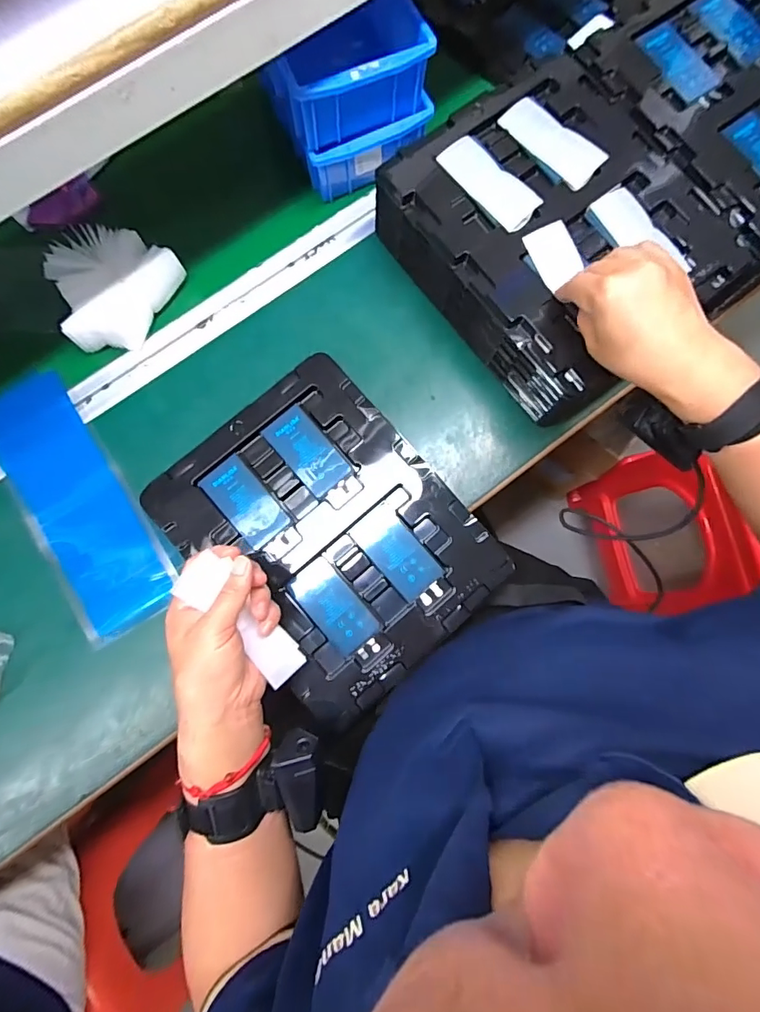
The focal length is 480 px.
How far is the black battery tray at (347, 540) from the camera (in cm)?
43.9
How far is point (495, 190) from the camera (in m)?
0.429
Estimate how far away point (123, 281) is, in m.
0.451
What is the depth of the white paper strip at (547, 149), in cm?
43.9
